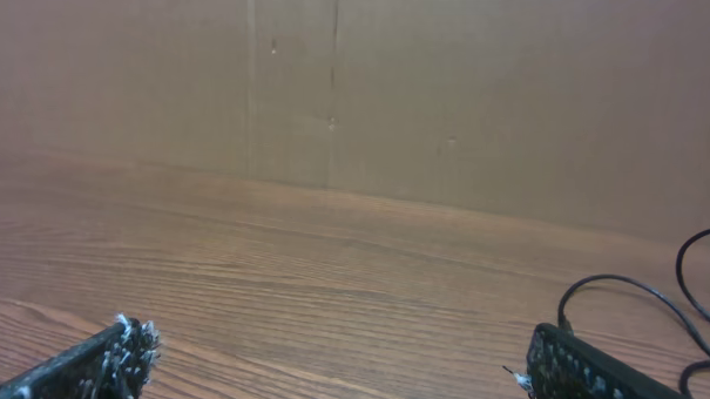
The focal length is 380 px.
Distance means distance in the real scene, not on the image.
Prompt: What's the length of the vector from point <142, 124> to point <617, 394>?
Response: It's about 78.5 cm.

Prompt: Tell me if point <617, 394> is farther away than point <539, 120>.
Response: No.

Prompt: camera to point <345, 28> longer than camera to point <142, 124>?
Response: No.

